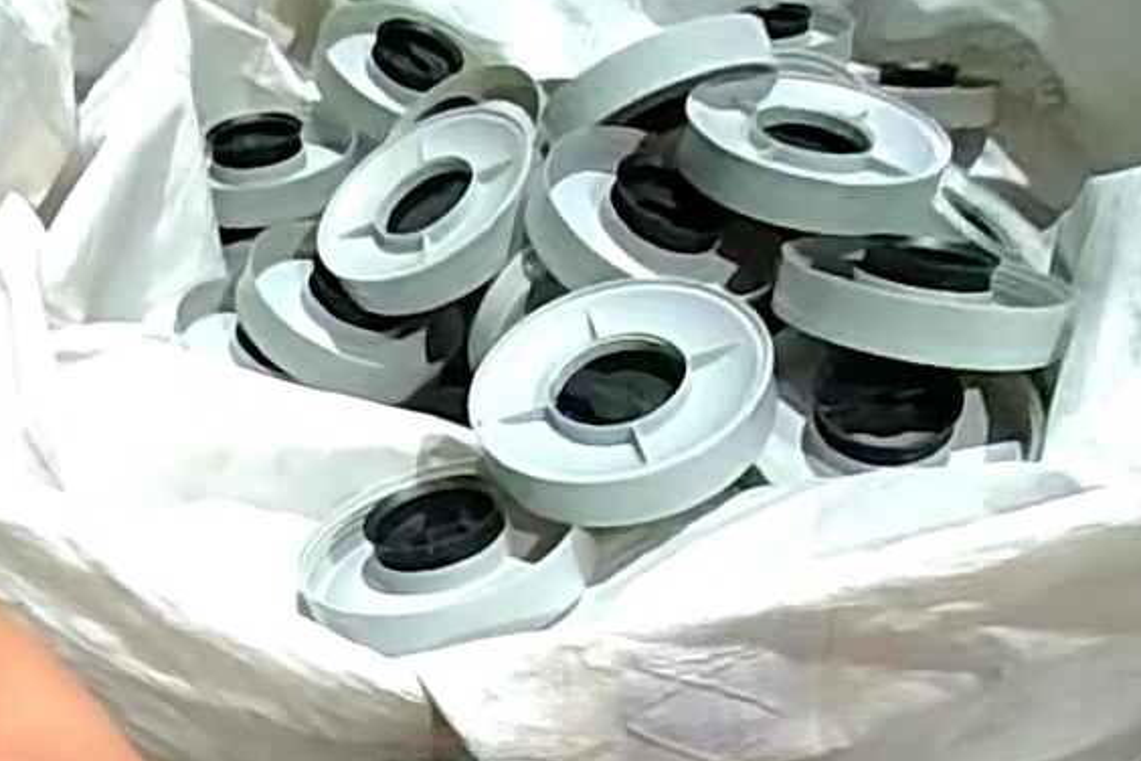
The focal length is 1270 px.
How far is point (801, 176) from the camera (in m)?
0.747
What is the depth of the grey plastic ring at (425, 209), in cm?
83.8
